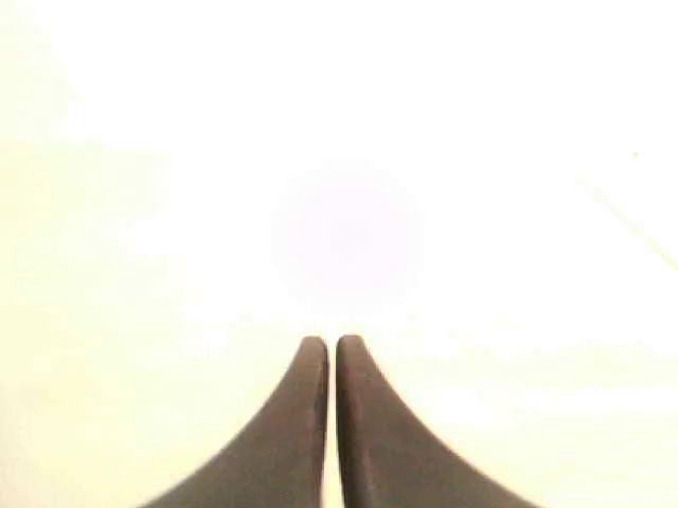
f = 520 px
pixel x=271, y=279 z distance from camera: 47.1 cm.
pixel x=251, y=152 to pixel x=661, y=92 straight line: 53.2 cm.
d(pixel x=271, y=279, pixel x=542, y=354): 23.2 cm.
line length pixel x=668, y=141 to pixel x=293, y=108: 51.5 cm.
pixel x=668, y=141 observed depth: 72.4 cm.
